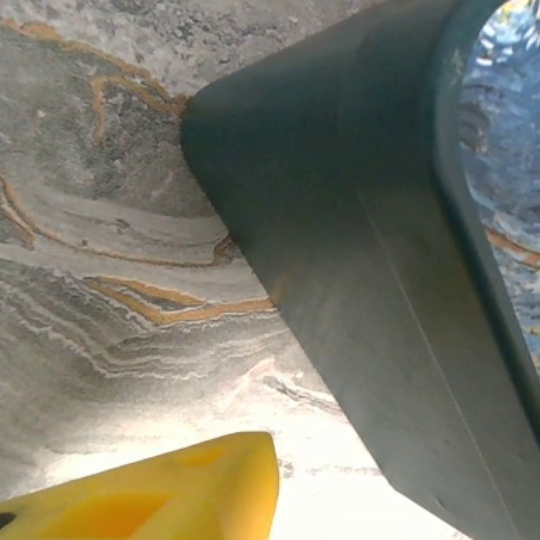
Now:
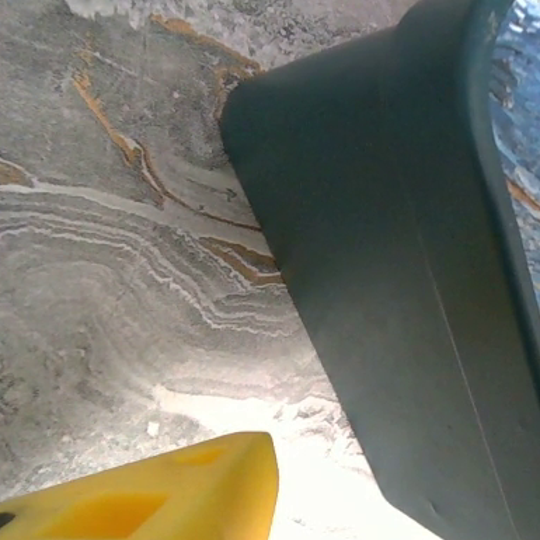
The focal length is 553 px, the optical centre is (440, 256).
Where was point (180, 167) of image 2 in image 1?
[53, 198]
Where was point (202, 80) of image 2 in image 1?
[76, 95]
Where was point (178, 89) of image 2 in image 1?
[44, 106]
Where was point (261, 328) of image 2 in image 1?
[169, 372]
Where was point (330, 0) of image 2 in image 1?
out of view
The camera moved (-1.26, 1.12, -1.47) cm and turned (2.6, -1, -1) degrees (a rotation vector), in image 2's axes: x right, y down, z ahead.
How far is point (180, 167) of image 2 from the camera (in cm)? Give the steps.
In image 1: (53, 198)
Lens distortion: too large to triangulate
Depth by eye ≈ 11.0 cm
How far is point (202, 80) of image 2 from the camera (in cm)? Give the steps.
In image 1: (76, 95)
Lens distortion: too large to triangulate
Depth by eye ≈ 11.1 cm
